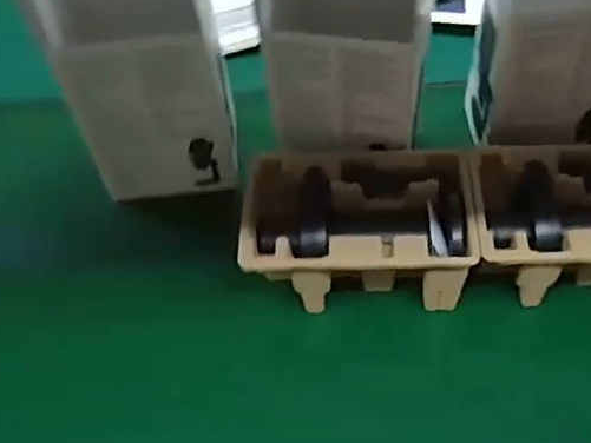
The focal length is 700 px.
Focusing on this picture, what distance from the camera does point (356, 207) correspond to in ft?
2.389

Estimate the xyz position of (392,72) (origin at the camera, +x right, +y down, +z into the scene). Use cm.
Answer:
(9.5, -14.4, 67.5)

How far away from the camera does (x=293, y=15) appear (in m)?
0.756

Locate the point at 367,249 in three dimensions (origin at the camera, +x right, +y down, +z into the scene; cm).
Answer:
(7.0, 2.6, 65.8)

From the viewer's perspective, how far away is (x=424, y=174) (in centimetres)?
71.9

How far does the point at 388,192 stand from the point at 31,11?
38.3cm

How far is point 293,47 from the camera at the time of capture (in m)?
0.678

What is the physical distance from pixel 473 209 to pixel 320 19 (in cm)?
27.0

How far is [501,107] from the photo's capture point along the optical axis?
0.757 meters

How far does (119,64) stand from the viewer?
71.1 cm

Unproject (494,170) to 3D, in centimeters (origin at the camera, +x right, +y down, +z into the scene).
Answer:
(20.8, -5.3, 71.2)

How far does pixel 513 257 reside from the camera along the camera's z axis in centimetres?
64.4

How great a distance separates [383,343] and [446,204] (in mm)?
202

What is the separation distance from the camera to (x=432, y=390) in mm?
821

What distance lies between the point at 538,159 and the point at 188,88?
1.218 feet

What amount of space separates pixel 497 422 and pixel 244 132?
474 millimetres

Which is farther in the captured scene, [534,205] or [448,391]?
[448,391]

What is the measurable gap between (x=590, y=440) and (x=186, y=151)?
554 millimetres

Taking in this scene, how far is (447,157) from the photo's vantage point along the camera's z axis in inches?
28.19
